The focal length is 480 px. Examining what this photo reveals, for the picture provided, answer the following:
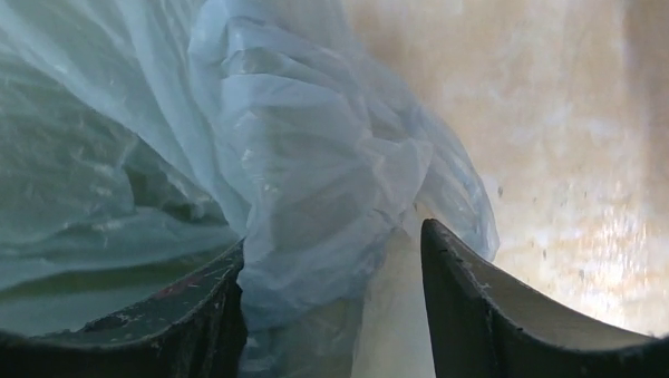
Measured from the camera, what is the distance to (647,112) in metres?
0.326

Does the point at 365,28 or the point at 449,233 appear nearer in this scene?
the point at 449,233

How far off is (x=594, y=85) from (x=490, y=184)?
10.5cm

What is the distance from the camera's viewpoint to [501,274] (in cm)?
10.0

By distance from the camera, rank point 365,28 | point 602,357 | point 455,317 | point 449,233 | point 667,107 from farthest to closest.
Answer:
1. point 365,28
2. point 667,107
3. point 449,233
4. point 455,317
5. point 602,357

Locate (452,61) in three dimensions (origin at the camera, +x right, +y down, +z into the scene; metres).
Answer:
(0.092, -0.100, 0.368)

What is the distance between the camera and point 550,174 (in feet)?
1.149

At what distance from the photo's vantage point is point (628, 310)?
0.339 m

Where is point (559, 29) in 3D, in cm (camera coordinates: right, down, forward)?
(16.7, -11.8, 34.1)

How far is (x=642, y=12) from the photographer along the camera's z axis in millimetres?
323

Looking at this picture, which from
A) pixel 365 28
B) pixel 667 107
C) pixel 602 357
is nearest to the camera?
pixel 602 357

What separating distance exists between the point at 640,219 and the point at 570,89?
0.106m

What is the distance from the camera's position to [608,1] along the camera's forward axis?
0.329m

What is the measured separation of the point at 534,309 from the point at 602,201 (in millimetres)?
305

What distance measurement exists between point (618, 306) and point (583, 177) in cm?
9.6

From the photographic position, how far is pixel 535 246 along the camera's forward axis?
14.06 inches

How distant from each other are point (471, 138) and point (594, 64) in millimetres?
104

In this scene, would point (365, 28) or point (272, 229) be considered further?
point (365, 28)

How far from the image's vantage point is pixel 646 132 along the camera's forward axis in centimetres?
32.8

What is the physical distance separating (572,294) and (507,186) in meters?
0.092

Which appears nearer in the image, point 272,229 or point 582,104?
point 272,229

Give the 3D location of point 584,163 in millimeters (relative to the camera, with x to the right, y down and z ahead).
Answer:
(184, -19, 342)

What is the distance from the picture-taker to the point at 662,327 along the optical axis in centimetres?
33.3
